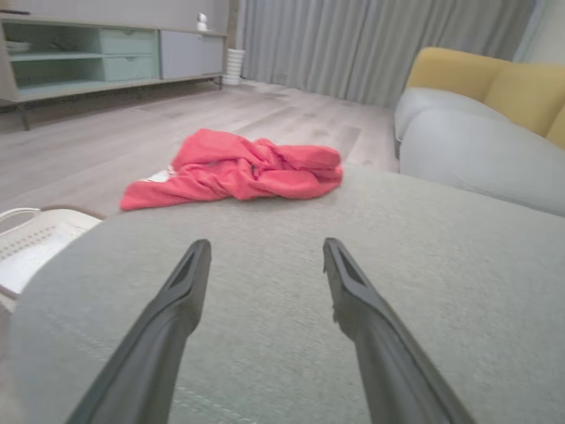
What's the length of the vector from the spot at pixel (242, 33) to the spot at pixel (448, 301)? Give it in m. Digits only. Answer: 4.19
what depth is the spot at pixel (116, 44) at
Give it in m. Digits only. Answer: 1.69
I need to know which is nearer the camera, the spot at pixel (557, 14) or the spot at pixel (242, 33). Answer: spot at pixel (557, 14)
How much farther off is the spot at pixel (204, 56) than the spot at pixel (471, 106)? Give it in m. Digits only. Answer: 0.78
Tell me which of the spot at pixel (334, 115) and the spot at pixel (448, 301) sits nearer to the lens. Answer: spot at pixel (448, 301)
